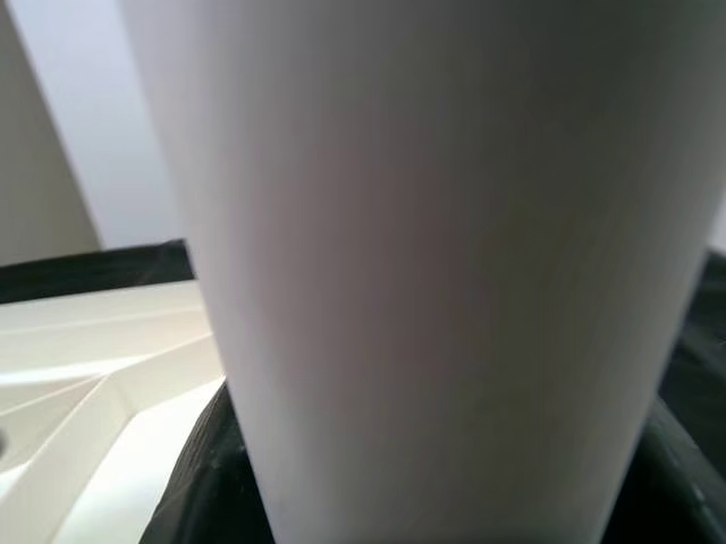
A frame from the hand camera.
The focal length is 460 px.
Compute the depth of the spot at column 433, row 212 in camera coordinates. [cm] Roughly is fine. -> 4 centimeters
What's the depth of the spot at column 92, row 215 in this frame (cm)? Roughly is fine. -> 56 centimeters
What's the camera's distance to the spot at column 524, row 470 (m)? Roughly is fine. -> 0.06 meters
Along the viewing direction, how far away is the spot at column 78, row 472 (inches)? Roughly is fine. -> 8 inches
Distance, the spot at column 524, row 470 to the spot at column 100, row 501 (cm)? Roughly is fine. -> 20 centimeters
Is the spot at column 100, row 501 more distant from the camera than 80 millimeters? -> yes
